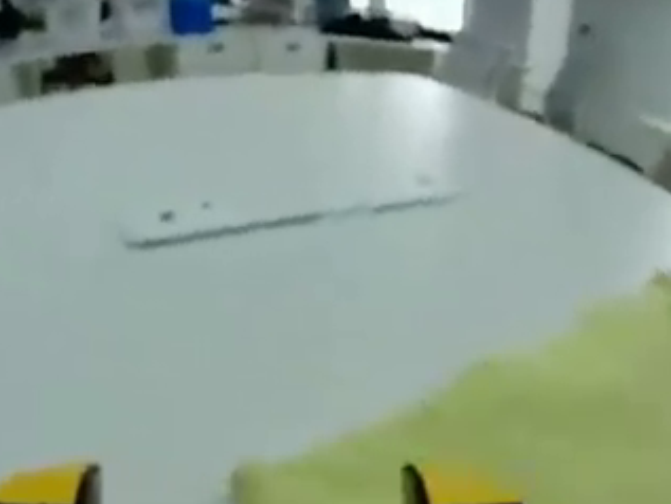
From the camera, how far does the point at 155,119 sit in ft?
1.68

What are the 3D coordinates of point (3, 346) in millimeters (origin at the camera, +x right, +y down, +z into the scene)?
(-161, 45, 173)

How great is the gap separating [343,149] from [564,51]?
404.5cm

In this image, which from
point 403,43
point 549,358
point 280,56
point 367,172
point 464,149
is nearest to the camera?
point 549,358

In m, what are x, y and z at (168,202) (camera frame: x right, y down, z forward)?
(-0.124, -0.039, 0.318)

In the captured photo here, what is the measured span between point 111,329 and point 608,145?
15.138ft

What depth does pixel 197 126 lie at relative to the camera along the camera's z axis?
0.49 m

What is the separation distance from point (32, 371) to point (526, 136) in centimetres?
68.3

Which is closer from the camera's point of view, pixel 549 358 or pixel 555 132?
pixel 549 358

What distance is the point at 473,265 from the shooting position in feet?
0.95

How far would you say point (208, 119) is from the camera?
1.700 ft

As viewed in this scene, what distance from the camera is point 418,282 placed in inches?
10.45

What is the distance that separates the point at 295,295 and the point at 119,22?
6.895ft

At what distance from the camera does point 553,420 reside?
184mm

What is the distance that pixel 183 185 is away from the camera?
346 mm

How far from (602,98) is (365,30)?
2713 mm

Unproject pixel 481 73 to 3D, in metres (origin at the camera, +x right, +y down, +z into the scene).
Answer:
(0.850, -0.992, 2.296)

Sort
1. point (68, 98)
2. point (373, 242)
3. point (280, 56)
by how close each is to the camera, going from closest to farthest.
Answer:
point (373, 242) → point (68, 98) → point (280, 56)

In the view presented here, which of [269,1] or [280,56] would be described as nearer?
[280,56]

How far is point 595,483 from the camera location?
0.15 m

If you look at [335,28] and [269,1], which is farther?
[269,1]

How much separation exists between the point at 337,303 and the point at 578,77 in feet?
15.14

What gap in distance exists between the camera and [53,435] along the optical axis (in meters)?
0.14
